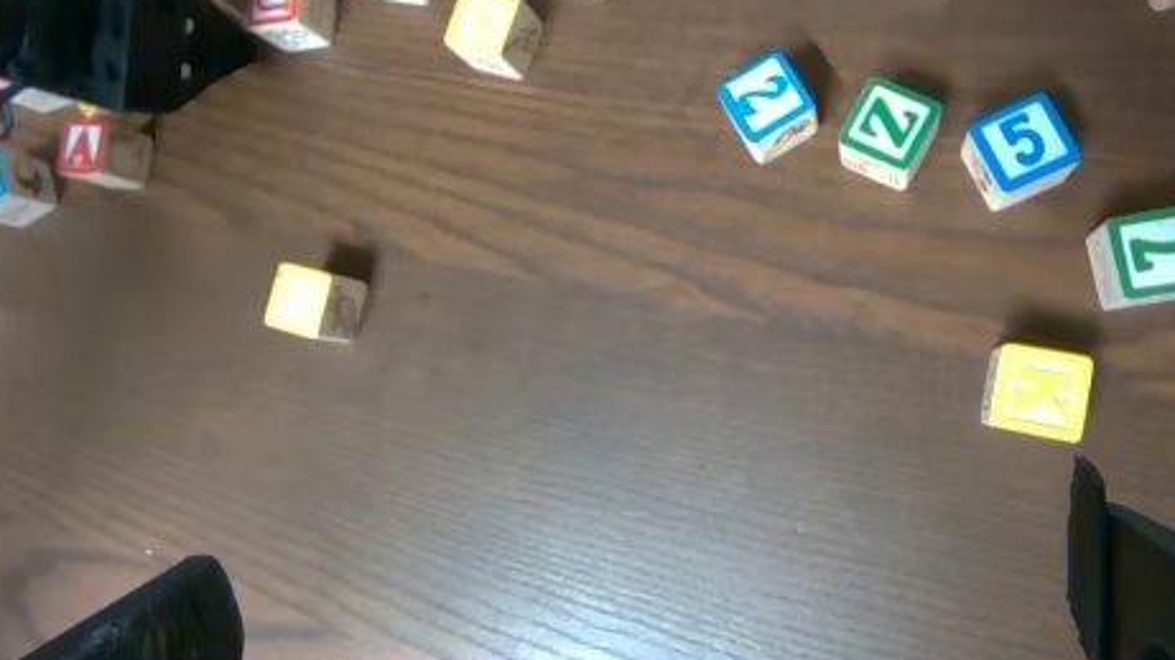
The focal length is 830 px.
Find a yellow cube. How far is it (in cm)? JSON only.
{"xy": [1038, 378], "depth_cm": 29.2}
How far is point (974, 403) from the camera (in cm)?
32.5
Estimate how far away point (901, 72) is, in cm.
34.9
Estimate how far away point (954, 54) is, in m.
0.343
